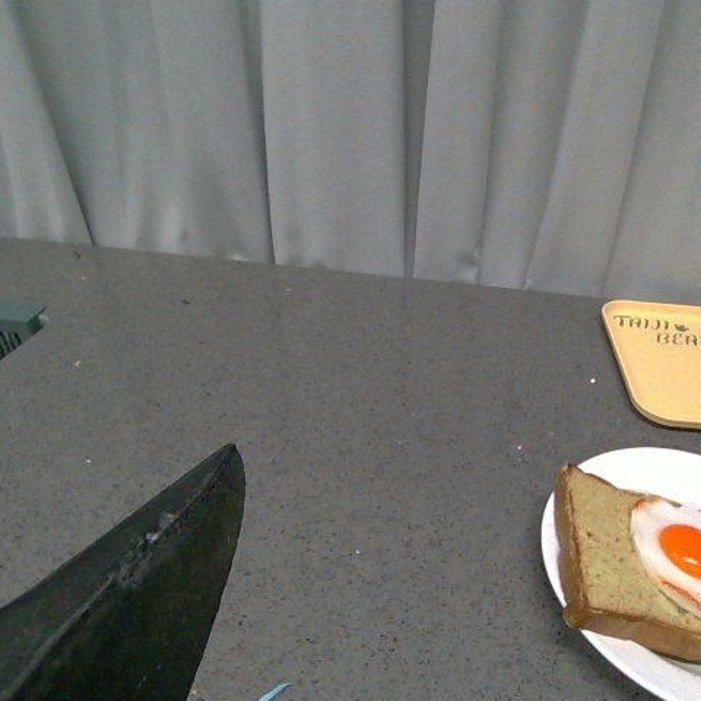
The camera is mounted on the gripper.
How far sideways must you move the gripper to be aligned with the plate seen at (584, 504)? right 9.2cm
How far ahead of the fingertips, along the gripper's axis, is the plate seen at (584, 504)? approx. 20.5cm
